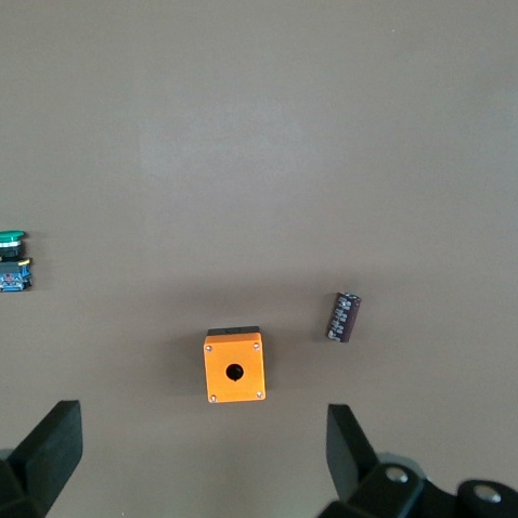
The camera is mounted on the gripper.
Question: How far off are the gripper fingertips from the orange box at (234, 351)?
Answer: Approximately 35.9 cm

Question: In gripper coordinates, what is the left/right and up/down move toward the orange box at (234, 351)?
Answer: Right 1.3 cm, then down 9.2 cm

